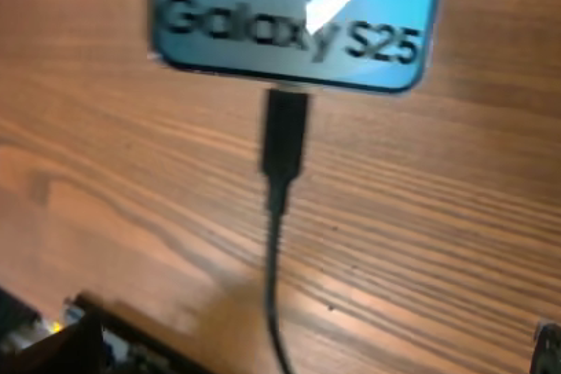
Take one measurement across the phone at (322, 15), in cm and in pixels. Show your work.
Real size ≈ 6.7 cm
Edges: (149, 15), (435, 15)
Apparent size = 435 - 149 = 286 px
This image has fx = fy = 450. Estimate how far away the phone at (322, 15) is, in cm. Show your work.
Distance from the camera = focal length * real size / apparent size = 450 * 6.7 / 286 = 10.5 cm
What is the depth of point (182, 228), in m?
0.401
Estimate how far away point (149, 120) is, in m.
0.406
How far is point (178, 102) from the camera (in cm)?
38.6
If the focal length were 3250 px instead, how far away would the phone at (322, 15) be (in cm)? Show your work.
Distance from the camera = focal length * real size / apparent size = 3250 * 6.7 / 286 = 76.1 cm
